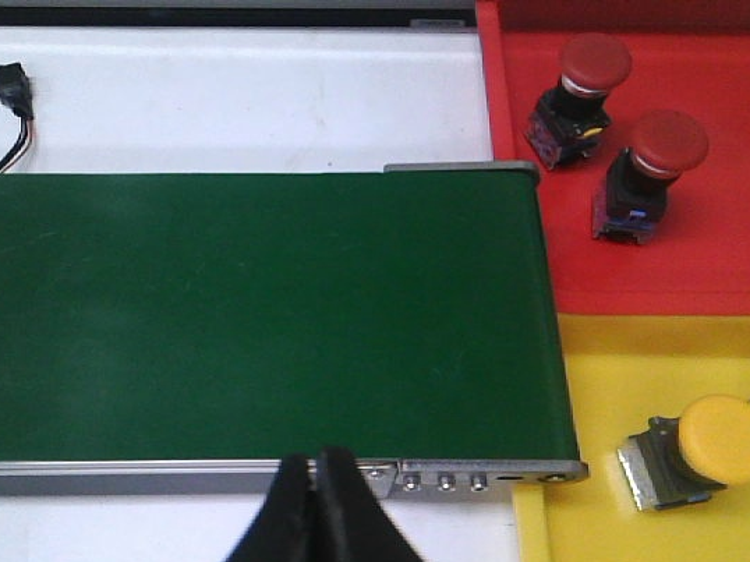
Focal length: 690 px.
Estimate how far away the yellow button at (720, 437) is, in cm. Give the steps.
Real size ≈ 3.6 cm
Edge pixels: (720, 395), (720, 481)
Size in pixels = 481 − 395 = 86 px
Distance = focal length × real size / size in pixels = 690 × 3.6 / 86 = 28.9 cm
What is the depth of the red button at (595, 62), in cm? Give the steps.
Real size ≈ 3.6 cm
Edge pixels: (561, 62), (630, 62)
Size in pixels = 630 − 561 = 69 px
Distance = focal length × real size / size in pixels = 690 × 3.6 / 69 = 36.0 cm
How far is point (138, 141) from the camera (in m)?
0.452
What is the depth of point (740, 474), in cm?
27.8
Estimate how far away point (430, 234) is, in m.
0.339
